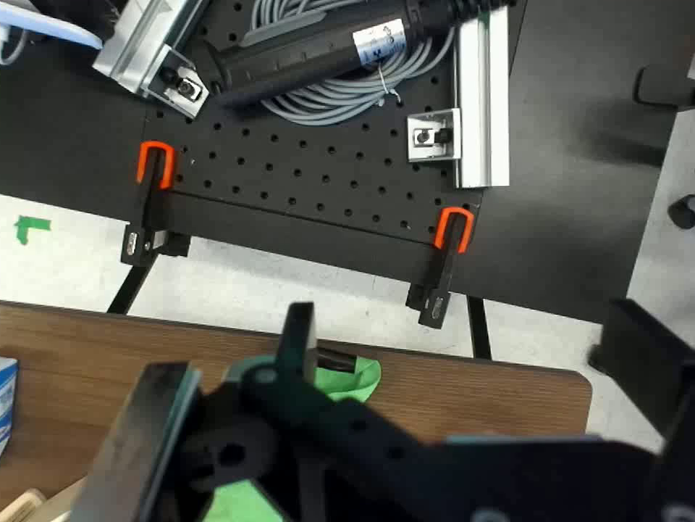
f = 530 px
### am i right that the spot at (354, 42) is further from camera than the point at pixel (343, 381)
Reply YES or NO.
NO.

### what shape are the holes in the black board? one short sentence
The holes are round.

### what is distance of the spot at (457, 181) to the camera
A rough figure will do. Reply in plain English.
Roughly 0.45 m.

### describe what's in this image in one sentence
A downward view past a dark gripper shows a brown wood-grain surface below a black table with a perforated board, metal brackets, a bundled grey cable and two black clamps with orange ends.

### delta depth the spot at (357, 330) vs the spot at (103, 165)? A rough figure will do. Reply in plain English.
Around 0.72 m, I think.

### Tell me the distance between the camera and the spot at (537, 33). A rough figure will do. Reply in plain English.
0.46 m from the camera.

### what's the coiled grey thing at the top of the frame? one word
Cable

